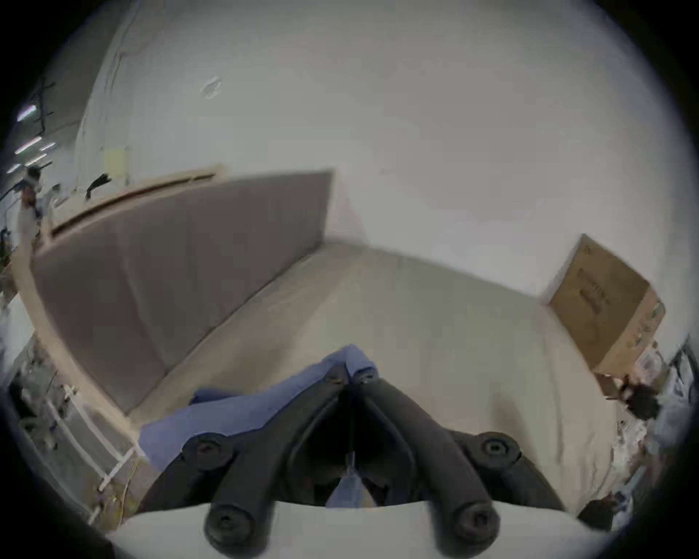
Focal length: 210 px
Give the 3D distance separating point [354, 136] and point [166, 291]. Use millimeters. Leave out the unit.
1010

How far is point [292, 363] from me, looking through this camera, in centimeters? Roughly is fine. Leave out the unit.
44

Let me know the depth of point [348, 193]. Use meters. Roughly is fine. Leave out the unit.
1.02

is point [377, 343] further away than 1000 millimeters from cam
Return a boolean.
False

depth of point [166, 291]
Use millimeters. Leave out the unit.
304

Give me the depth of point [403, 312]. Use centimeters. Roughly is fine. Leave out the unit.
66

